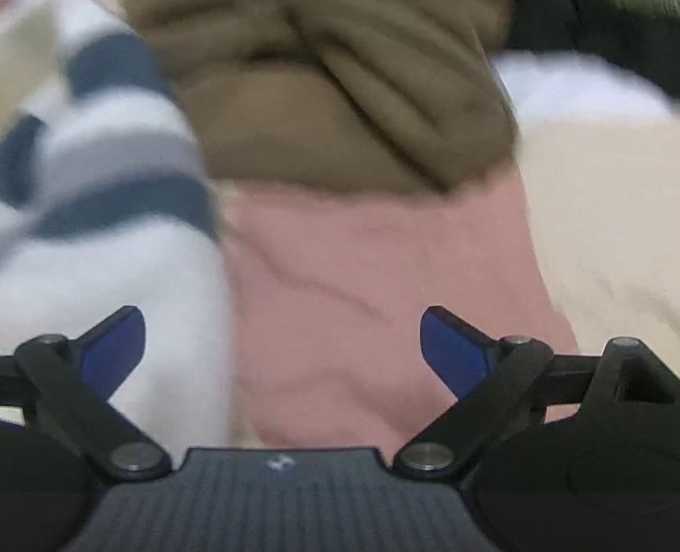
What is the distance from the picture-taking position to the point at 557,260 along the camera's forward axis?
0.793ft

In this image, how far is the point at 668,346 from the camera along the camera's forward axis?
0.20 meters

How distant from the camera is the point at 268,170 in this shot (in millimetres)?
283

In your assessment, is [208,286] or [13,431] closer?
[13,431]

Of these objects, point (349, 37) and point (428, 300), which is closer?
point (428, 300)

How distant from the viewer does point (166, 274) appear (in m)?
0.19

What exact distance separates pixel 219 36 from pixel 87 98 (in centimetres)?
11.3

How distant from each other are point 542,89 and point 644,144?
86mm

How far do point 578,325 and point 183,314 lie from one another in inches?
6.89

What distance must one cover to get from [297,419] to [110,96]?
196mm

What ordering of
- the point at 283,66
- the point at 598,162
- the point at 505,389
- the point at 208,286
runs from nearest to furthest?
the point at 505,389, the point at 208,286, the point at 598,162, the point at 283,66

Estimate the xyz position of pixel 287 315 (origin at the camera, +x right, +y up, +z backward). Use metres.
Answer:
(-0.023, -0.018, -0.225)

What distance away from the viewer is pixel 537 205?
0.26m

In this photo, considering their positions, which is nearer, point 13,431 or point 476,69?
point 13,431

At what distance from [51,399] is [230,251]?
0.654ft

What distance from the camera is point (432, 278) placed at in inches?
9.45

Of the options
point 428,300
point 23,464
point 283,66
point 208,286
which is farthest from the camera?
point 283,66

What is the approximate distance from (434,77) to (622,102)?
0.16m

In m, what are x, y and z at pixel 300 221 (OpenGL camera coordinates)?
(-0.021, 0.030, -0.271)

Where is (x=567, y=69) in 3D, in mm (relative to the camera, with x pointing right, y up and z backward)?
(179, 149, -329)

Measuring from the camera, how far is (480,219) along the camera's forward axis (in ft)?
0.85

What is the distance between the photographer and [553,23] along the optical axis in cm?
32.7

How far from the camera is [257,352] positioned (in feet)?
0.70
